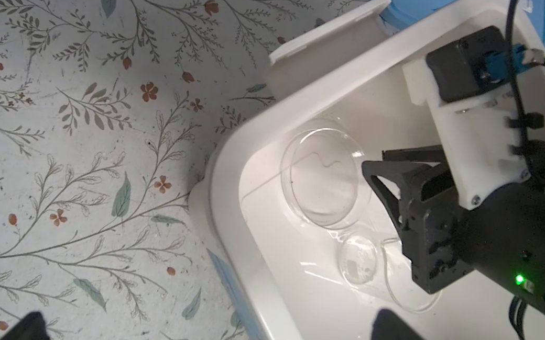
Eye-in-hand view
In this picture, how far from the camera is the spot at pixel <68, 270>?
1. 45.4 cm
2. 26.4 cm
2. 26.4 cm
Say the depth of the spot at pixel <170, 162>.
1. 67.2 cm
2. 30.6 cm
2. 30.6 cm
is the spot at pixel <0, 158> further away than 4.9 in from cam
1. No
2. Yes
2. Yes
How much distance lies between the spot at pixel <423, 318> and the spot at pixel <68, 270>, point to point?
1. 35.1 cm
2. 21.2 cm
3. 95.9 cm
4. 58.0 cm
1. 35.1 cm
